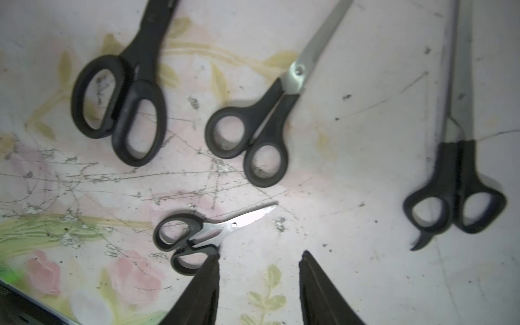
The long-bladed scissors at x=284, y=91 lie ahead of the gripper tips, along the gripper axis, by 59 millimeters.
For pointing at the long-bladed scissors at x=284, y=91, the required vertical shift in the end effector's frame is up.
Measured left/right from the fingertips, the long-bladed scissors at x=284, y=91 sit 16 millimeters to the right.
